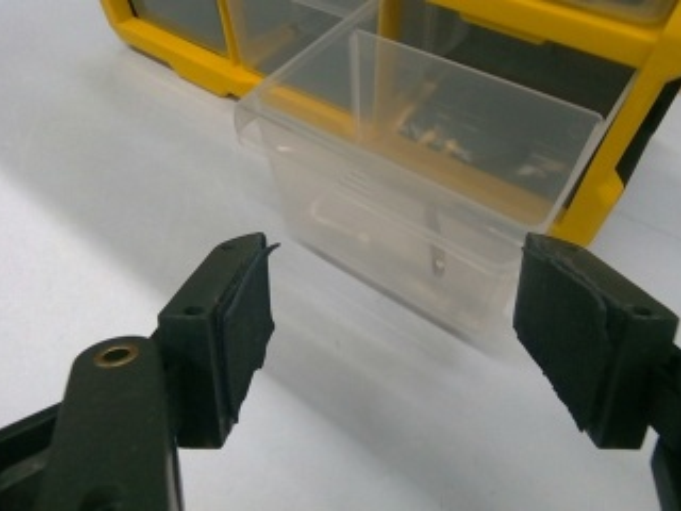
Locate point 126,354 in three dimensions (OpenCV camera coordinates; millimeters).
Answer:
(-32, 15, 71)

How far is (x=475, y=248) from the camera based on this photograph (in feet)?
0.463

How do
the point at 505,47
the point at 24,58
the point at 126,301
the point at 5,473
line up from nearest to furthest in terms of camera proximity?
the point at 5,473 < the point at 505,47 < the point at 126,301 < the point at 24,58

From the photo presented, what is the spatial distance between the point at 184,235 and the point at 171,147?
80 millimetres

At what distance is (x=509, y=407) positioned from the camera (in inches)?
8.02

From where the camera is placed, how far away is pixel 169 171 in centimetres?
30.0

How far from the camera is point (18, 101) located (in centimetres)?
34.8

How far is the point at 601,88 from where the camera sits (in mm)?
188

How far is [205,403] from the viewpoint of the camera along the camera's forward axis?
0.249ft

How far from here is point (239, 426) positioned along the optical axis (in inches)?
7.96

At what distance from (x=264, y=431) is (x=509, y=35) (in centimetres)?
20.1

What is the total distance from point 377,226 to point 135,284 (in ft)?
0.464

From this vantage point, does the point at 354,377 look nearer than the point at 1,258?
Yes

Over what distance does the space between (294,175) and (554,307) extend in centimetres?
12.9

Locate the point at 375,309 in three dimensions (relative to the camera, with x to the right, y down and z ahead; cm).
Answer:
(1.8, 2.8, 23.6)

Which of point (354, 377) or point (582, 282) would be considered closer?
point (582, 282)

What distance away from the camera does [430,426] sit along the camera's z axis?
0.200m

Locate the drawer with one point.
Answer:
(428, 182)
